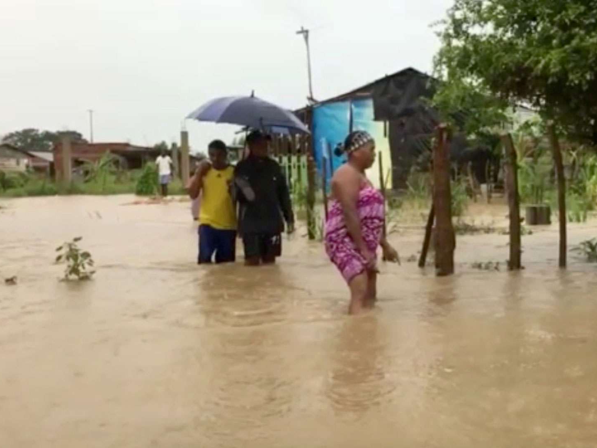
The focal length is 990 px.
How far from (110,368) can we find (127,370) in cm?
12

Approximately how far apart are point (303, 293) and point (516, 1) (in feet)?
9.84

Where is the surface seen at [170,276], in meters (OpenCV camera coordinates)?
(-1.25, 0.51, 9.73)

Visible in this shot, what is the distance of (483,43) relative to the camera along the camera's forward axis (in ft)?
28.0

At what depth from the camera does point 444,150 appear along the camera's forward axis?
28.7 ft

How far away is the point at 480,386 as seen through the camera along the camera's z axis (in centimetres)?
487

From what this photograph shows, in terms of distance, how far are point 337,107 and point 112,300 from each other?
45.4ft

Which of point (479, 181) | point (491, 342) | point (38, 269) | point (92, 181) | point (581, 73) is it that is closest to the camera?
point (491, 342)

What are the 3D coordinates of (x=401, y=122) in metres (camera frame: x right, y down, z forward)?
(2.36, -2.34, 22.79)

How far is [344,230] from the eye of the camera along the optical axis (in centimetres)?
702

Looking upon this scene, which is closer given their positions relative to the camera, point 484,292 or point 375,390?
point 375,390

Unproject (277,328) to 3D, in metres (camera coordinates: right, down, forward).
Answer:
(-0.14, 0.71, 6.70)

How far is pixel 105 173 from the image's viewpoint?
120ft

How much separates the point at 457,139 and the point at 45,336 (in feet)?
59.9

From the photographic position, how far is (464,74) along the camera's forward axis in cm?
900

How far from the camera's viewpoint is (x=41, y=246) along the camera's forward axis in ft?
44.6

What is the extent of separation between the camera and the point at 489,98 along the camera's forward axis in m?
9.43

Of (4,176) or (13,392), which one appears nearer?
(13,392)

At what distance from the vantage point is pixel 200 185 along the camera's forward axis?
1000 cm

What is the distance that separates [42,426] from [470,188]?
727 inches

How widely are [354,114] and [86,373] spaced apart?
16.7 meters

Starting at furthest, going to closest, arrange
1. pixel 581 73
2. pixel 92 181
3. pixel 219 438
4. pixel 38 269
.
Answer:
pixel 92 181 → pixel 38 269 → pixel 581 73 → pixel 219 438

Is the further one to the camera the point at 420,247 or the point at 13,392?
the point at 420,247
